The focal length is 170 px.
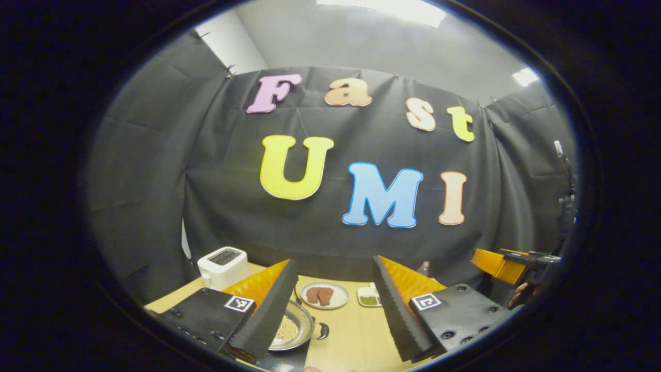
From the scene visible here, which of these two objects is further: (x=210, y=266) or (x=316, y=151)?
(x=316, y=151)

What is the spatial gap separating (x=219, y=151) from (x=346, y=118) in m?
0.709

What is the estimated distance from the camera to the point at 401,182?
2.291ft

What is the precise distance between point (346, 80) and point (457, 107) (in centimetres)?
77.2

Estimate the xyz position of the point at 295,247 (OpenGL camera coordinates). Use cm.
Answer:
(-16.8, -31.8, -73.2)

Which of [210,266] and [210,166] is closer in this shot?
[210,266]

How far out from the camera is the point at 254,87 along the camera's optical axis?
2.577ft

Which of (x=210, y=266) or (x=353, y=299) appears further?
(x=353, y=299)

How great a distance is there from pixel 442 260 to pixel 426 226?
0.973 feet

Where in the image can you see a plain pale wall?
(361, 41)

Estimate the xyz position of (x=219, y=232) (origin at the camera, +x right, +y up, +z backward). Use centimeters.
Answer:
(-61.8, -27.6, -73.7)

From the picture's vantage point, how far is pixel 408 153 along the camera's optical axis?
2.371 feet

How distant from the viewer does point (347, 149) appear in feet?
2.418

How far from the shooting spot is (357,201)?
2.326ft

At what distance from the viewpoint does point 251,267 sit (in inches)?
27.94

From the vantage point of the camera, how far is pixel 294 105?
777mm

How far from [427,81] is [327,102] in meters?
0.781

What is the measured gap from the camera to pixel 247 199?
2.358 ft
